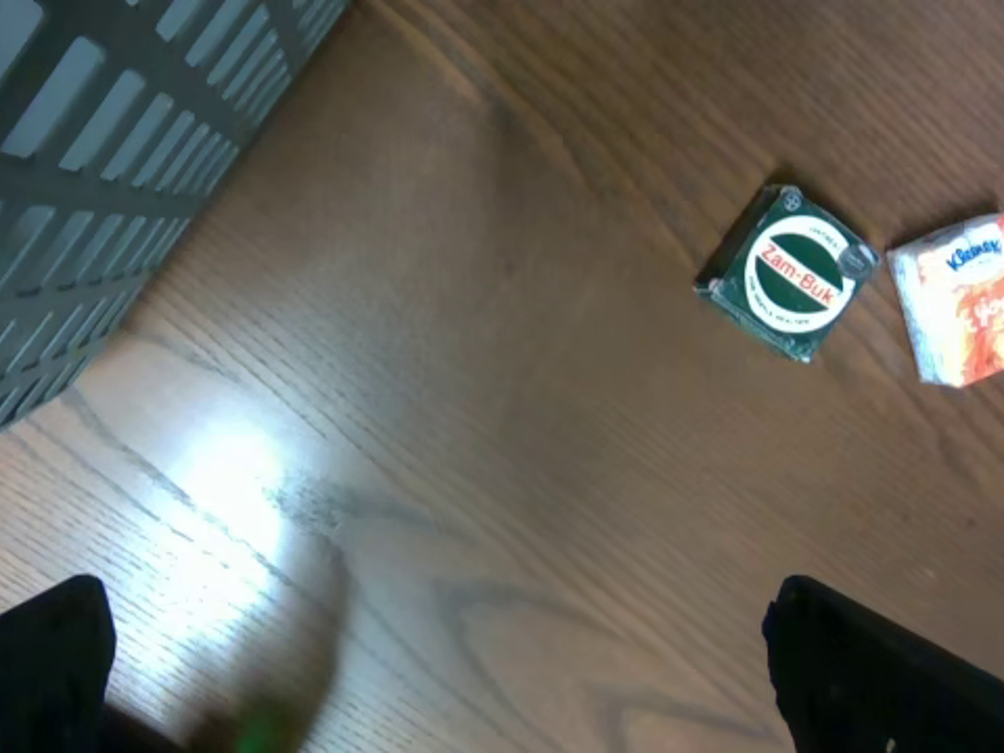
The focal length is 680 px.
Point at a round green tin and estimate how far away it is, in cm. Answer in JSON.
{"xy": [785, 275], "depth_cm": 32.6}
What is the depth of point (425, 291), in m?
0.343
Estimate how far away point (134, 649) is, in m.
0.365
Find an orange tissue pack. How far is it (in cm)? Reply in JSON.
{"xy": [971, 298], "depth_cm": 32.3}
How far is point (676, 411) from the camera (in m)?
0.358
